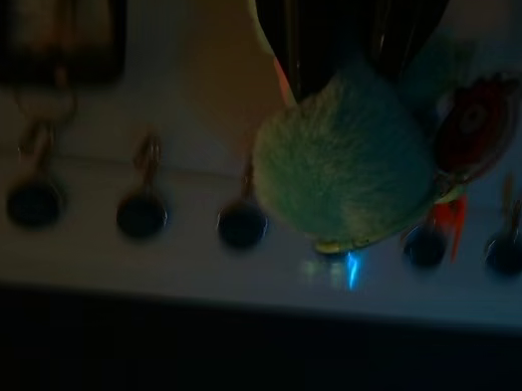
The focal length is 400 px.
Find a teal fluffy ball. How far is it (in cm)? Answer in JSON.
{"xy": [346, 167], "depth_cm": 8.5}
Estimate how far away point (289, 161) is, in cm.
8.8
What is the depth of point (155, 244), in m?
0.196
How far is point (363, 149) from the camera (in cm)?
8.4
